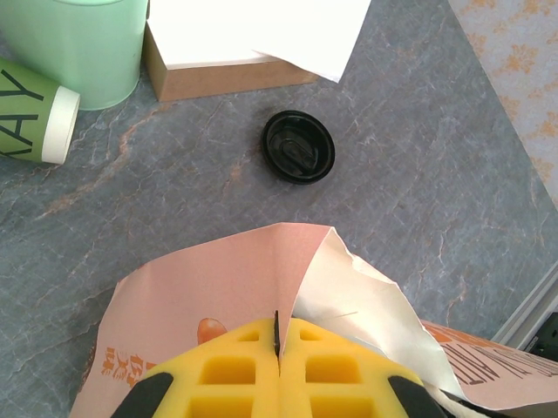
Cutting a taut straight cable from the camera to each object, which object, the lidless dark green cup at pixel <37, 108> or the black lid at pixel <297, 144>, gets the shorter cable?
The lidless dark green cup

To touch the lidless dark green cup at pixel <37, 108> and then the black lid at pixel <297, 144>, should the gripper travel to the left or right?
Right

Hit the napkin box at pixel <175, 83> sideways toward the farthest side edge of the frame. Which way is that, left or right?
Right

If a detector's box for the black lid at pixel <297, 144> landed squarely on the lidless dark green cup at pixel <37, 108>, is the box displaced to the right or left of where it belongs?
Left

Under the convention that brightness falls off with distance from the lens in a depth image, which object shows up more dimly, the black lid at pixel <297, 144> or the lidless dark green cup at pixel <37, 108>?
The black lid

